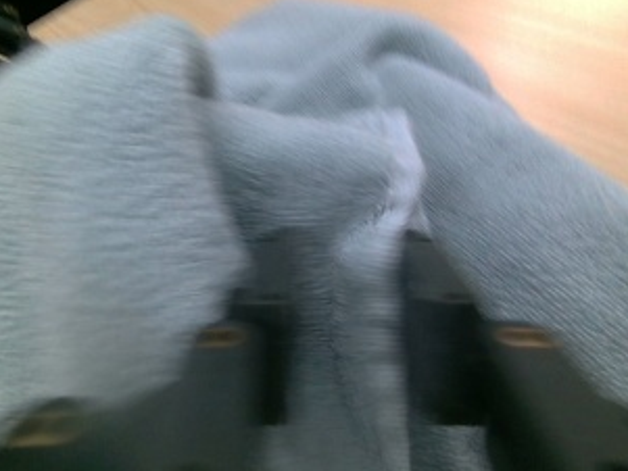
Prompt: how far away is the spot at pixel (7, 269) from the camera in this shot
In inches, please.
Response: 5.2 inches

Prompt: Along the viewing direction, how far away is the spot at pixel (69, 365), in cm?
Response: 10.5 centimetres

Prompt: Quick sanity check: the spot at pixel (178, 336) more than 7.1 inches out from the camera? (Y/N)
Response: N

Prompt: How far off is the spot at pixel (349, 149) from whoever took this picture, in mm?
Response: 143 millimetres

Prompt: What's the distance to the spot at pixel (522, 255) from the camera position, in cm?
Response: 11.8 centimetres

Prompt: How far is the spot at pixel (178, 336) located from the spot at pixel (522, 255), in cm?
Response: 8.7 centimetres

